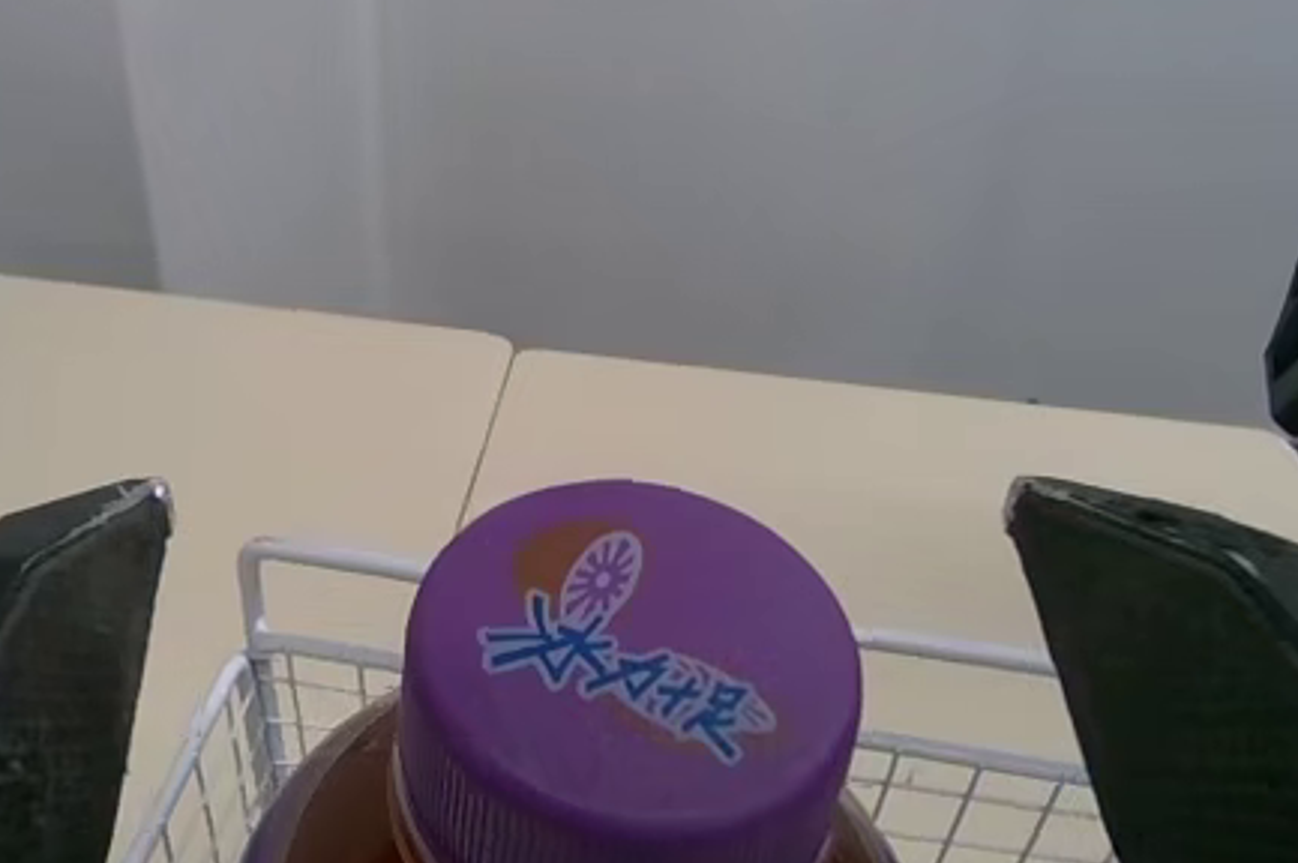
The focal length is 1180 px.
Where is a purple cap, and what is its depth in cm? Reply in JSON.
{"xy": [631, 669], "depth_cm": 6.8}
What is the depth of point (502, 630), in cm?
7.0
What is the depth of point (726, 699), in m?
0.07
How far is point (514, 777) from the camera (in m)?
0.06
